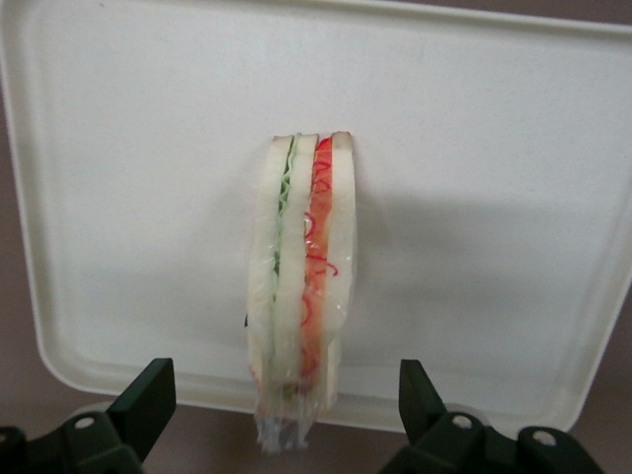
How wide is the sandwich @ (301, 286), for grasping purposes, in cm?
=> around 4.7 cm
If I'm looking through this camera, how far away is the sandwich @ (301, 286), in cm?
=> around 17.1 cm
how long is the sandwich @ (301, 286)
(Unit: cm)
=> around 16.7 cm
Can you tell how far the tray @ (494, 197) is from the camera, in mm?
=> around 229 mm
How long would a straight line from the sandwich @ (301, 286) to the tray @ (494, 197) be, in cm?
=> around 13.5 cm
